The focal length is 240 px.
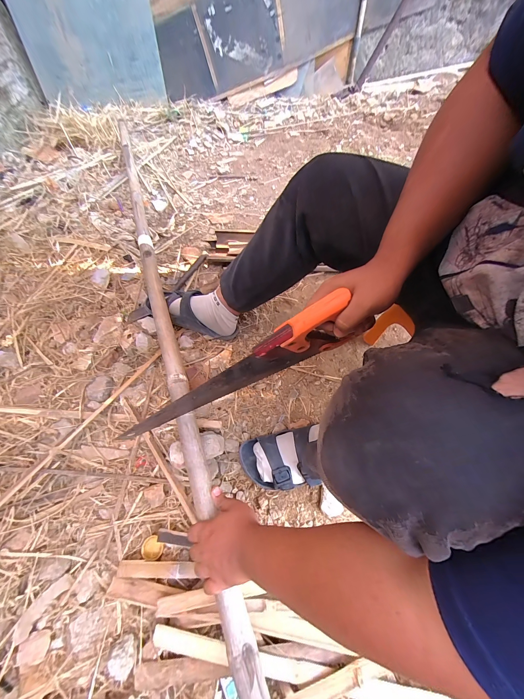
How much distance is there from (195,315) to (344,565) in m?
0.601

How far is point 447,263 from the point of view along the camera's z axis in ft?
0.977

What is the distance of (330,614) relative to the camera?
21.3 cm

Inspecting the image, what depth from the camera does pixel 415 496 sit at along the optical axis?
0.153 metres

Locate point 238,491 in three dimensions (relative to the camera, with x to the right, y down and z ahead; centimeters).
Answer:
(-5.0, 30.5, 52.5)

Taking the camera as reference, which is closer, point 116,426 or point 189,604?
point 189,604

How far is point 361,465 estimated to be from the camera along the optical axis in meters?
0.176

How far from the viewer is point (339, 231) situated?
16.88 inches

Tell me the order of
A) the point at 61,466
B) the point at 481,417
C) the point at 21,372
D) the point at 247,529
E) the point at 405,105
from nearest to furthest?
the point at 481,417 → the point at 247,529 → the point at 61,466 → the point at 21,372 → the point at 405,105

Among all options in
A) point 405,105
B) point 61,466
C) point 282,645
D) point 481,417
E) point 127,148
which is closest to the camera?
point 481,417

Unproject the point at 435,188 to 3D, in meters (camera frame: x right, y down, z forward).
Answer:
(0.201, -0.186, 0.282)

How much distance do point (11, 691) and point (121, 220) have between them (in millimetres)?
1301

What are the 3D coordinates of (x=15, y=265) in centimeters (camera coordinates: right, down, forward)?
(-87.5, -30.0, 86.9)

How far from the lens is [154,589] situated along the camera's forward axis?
43.1 cm

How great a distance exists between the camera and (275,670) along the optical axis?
379 mm

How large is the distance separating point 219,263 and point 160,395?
510mm

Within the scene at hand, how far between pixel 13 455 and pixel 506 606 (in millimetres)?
808

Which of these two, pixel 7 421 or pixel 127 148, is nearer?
pixel 7 421

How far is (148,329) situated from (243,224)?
63.3 cm

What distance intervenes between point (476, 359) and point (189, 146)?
1.912m

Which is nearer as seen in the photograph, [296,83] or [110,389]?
[110,389]

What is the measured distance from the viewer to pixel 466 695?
0.508 ft

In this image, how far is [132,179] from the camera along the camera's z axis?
111.4 cm
